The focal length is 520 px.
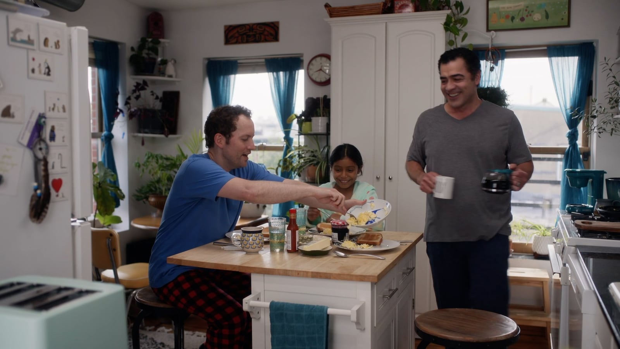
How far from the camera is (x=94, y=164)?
13.4 ft

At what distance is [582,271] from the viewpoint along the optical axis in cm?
197

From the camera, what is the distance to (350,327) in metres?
1.93

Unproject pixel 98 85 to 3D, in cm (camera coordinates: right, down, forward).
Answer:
(-185, -77, 457)

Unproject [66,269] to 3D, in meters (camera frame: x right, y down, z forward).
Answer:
(-0.72, 0.28, 1.54)

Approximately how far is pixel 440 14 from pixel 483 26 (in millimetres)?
526

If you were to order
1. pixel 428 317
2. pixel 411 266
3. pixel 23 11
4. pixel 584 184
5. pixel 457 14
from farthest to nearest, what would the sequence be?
pixel 457 14, pixel 584 184, pixel 411 266, pixel 428 317, pixel 23 11

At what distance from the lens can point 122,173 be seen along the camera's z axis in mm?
4770

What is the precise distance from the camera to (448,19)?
12.1 feet

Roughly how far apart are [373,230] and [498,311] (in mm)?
804

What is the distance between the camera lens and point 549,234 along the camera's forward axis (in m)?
4.11

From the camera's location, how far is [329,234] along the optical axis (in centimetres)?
264

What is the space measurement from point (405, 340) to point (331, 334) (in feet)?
2.58

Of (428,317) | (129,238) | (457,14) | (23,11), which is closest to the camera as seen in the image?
(23,11)

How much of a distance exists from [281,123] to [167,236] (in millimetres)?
2506

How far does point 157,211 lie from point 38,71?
129 inches

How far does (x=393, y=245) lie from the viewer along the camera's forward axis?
2.31 metres

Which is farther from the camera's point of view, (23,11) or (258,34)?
(258,34)

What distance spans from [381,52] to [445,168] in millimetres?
1731

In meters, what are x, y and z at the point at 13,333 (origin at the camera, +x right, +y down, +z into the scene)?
(-0.57, 0.30, 1.00)

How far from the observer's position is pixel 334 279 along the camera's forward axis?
6.24 feet

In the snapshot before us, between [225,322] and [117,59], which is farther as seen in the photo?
[117,59]

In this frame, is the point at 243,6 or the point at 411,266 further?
the point at 243,6
